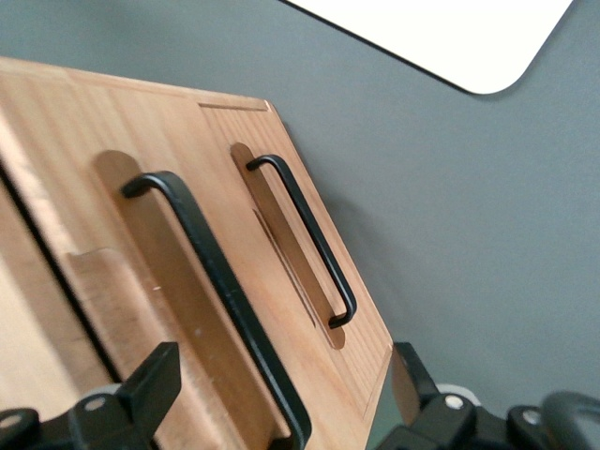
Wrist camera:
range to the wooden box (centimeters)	15.7
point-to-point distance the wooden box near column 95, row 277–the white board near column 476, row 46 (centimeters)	36.8
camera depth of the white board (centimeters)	33.9
